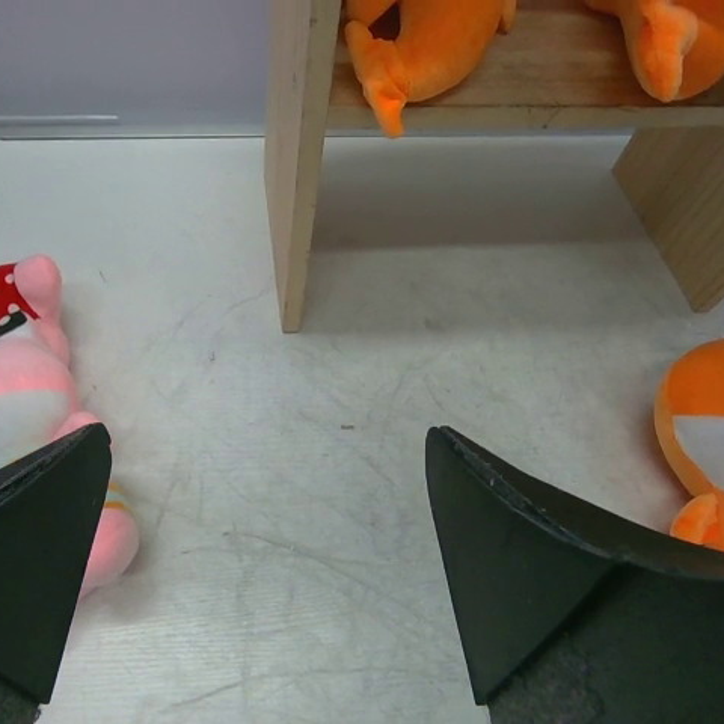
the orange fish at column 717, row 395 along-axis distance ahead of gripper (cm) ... 16
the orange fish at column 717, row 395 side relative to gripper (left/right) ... right
